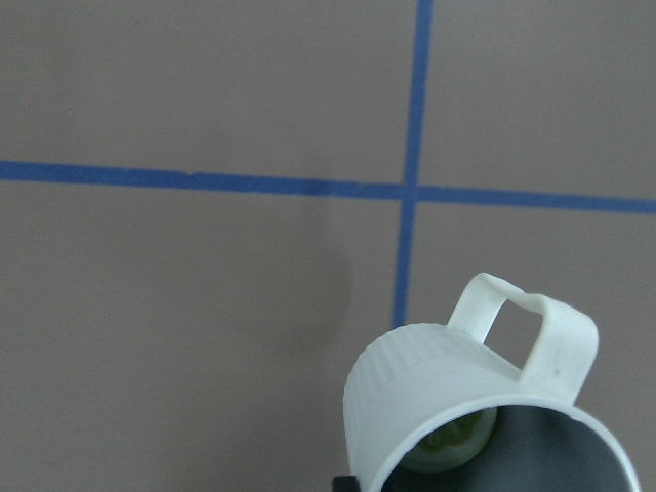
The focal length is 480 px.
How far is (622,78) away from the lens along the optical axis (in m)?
0.315

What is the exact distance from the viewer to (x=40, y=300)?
25.3cm

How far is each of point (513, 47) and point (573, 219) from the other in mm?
118

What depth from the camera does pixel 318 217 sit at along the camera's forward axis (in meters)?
0.280

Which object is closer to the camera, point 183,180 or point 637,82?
point 183,180

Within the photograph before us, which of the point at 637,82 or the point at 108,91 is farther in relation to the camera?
the point at 637,82

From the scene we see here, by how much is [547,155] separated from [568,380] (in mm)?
193

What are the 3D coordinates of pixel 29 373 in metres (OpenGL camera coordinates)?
(-0.160, -0.067, -0.254)

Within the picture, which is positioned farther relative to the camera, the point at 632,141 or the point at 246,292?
the point at 632,141

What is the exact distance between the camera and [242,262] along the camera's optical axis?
27.3cm

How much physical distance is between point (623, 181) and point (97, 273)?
1.099 feet

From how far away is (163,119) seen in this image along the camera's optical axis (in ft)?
0.847

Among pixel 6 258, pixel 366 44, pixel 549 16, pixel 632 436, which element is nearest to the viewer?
pixel 6 258

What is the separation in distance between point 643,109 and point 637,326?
149mm

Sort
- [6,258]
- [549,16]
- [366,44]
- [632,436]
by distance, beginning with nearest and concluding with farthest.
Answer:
[6,258], [366,44], [549,16], [632,436]

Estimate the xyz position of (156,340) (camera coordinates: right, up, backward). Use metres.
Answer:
(-0.096, -0.051, -0.266)

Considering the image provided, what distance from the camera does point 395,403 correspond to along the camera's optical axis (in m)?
0.155

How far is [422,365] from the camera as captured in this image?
0.168m

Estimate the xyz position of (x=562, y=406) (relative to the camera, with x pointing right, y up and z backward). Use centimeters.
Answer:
(7.5, -5.0, -15.2)

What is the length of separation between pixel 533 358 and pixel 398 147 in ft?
0.536

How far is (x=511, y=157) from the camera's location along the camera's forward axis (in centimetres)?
30.3

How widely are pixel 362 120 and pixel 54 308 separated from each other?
20.0cm

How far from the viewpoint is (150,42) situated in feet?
0.832
